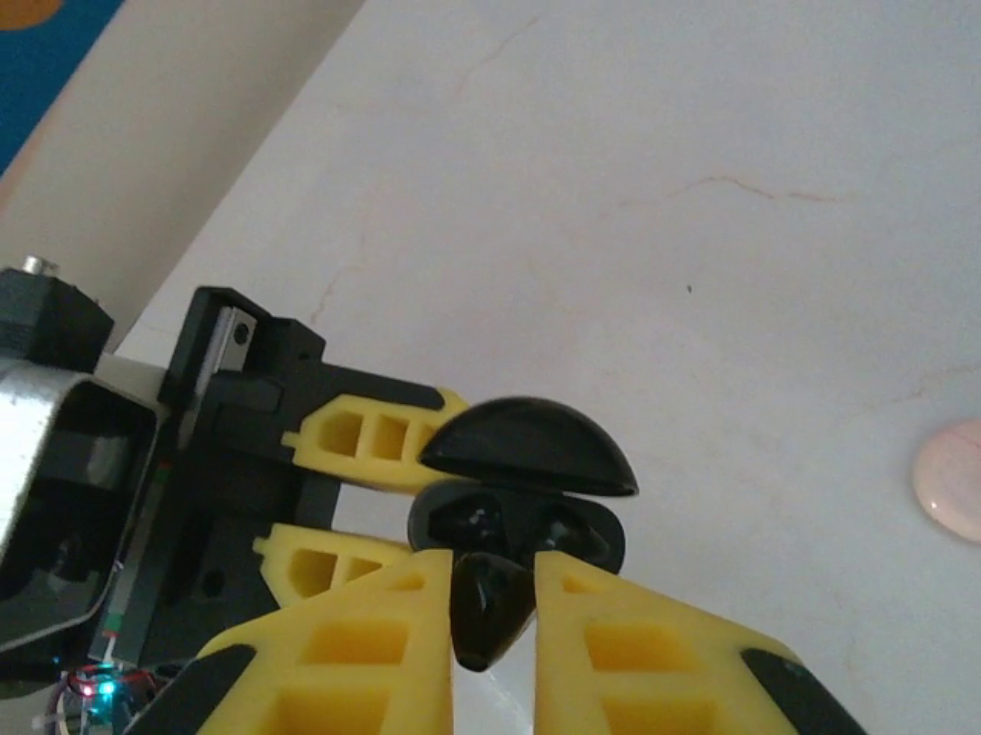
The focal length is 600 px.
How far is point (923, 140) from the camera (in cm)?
30.2
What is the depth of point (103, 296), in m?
0.606
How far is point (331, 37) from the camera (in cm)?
58.5
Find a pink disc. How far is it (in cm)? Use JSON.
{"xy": [954, 480], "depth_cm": 23.8}
